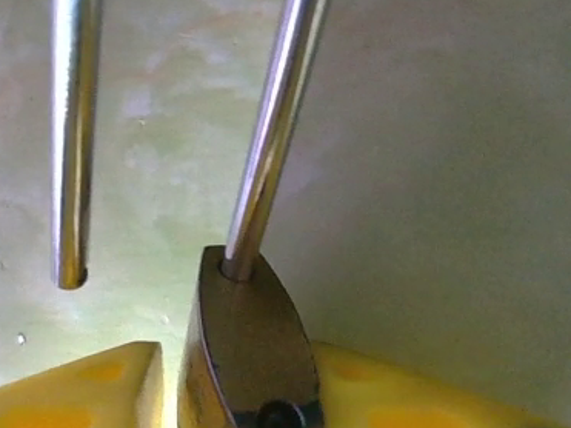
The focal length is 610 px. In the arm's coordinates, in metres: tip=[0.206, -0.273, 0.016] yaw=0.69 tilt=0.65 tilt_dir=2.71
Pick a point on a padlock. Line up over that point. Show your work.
Padlock: at (248, 381)
Where the gripper would land: (227, 334)
Error right in the picture ~ 0.011 m
Error up in the picture ~ 0.000 m
Picture right, in the arm's axes = (cos(yaw), sin(yaw)) = (cos(0.69), sin(0.69)) = (0.771, 0.637)
Picture up, in the arm's axes = (-sin(yaw), cos(yaw)) = (-0.637, 0.771)
Move = error right * picture right + error up * picture up = 0.011 * (0.771, 0.637) + 0.000 * (-0.637, 0.771) = (0.008, 0.007) m
Goal = tip + move = (0.206, -0.273) + (0.008, 0.007) = (0.214, -0.266) m
Distance to move = sqrt(0.008**2 + 0.007**2) = 0.011 m
Lined up before moving (within 0.02 m)? 0.011 < 0.02, so yes
